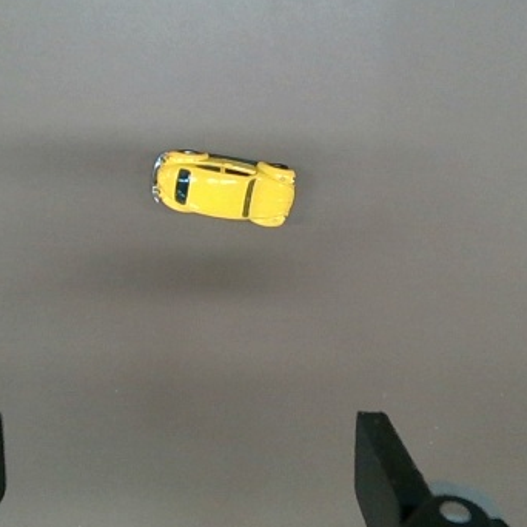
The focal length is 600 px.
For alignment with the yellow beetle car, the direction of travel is right.
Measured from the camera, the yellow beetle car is 43.9cm away.
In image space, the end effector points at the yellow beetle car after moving up.
